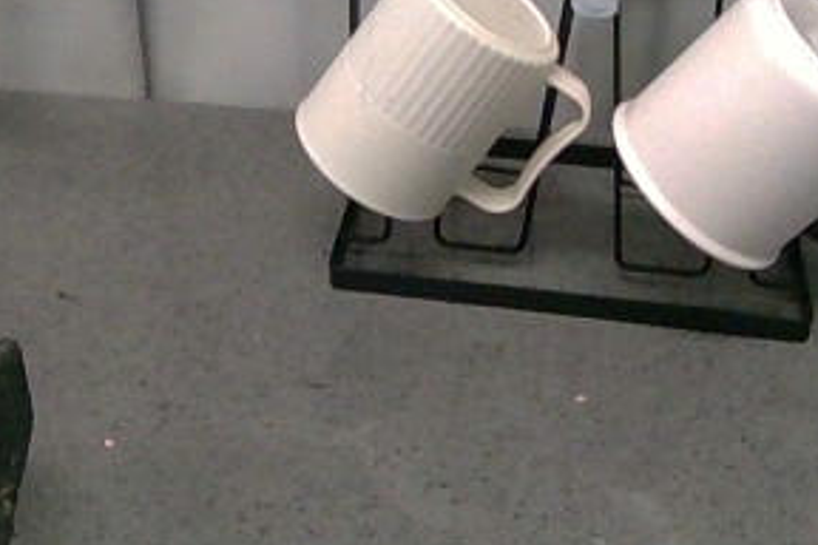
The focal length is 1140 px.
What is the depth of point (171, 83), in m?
0.708
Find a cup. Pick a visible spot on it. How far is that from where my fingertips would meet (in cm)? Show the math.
Where the fingertips would meet: at (468, 370), depth: about 10.0 cm
Cup: at (455, 52), depth: about 45.5 cm
Ahead = object depth - fingertip depth = 45.5 - 10.0 = 35.5 cm
Right of the fingertips: about 2.3 cm
Down from the fingertips: about -4.8 cm
Straight-line distance = sqrt(ahead^2 + right^2 + down^2) = sqrt(35.5^2 + 2.3^2 + (-4.8)^2) = 35.9 cm
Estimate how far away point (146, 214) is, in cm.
59.9
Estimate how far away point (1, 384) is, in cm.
9.2
